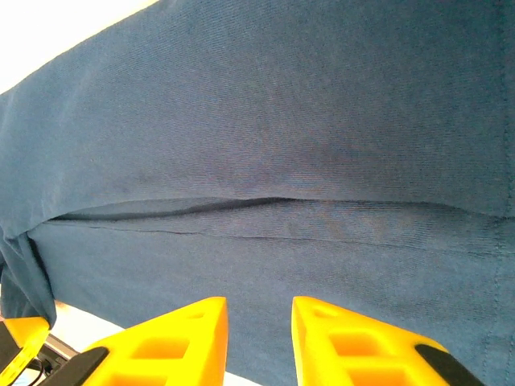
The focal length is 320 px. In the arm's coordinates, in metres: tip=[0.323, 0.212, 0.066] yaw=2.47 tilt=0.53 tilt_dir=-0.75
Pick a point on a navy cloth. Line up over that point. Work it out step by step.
Navy cloth: pixel (256, 153)
Where the gripper would land: (322, 230)
Gap right in the image ≈ -0.033 m
Gap up in the image ≈ 0.030 m
Image right, in the arm's axes = (cos(yaw), sin(yaw)) = (cos(2.47), sin(2.47)) = (-0.783, 0.622)
Image up, in the arm's axes = (-sin(yaw), cos(yaw)) = (-0.622, -0.783)
Move = gap right * image right + gap up * image up = -0.033 * (-0.783, 0.622) + 0.030 * (-0.622, -0.783) = (0.007, -0.044) m
Goal = tip + move = (0.323, 0.212) + (0.007, -0.044) = (0.330, 0.168) m
Distance to move = sqrt(0.007^2 + (-0.044)^2) = 0.045 m
Lined up already (within 0.02 m)? 0.045 >= 0.02, so no
